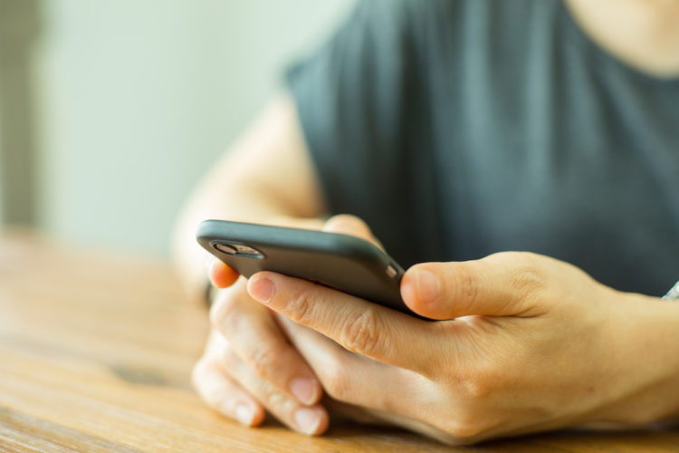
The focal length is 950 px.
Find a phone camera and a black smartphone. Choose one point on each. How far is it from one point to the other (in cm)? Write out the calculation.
Phone camera: pixel (239, 250), depth ≈ 38.9 cm
Black smartphone: pixel (307, 258), depth ≈ 36.8 cm
Difference in the image plane ≈ 2.9 cm
Depth difference = 38.9 - 36.8 = 2.1 cm
Total distance = √(difference in the image plane² + depth difference²) = √(2.9² + 2.1²) = 3.6 cm
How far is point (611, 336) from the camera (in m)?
0.439
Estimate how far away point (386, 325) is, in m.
0.401
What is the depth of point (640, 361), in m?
0.450
